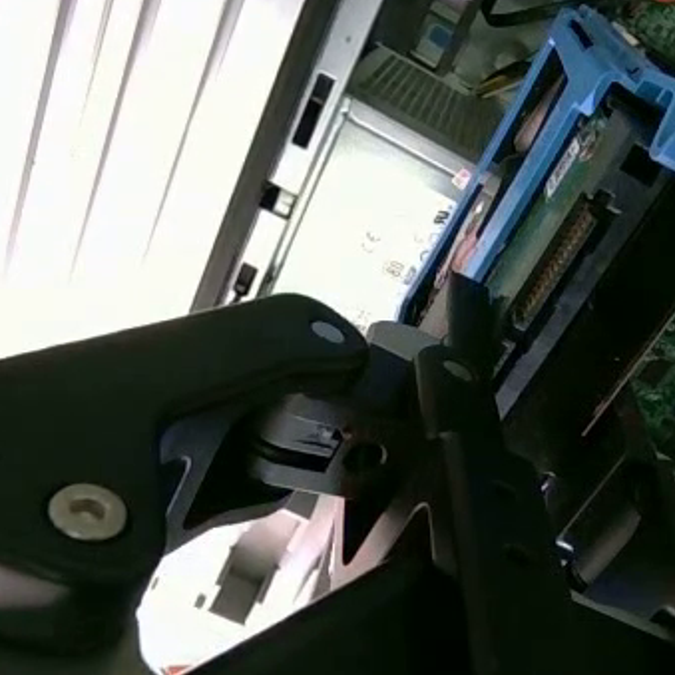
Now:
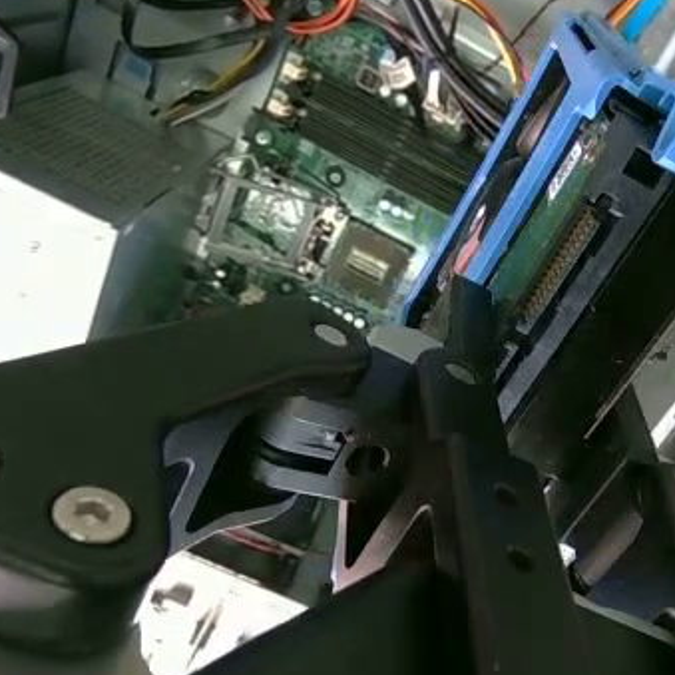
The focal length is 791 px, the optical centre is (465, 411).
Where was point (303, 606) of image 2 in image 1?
hidden
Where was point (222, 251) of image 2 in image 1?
hidden
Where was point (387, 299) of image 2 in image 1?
hidden
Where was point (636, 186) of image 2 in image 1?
moved
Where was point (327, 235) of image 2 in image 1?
hidden
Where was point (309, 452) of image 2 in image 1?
moved
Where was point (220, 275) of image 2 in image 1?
hidden
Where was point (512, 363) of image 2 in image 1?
moved
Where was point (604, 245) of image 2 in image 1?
moved
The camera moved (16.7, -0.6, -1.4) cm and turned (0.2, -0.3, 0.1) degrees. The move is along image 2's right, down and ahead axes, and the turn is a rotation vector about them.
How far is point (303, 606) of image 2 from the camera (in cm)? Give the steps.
Same point in image 1: hidden, so can't triangulate
Depth by eye ≈ 39.3 cm
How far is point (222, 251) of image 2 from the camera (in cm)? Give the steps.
Same point in image 1: hidden, so can't triangulate
Depth by eye ≈ 44.4 cm
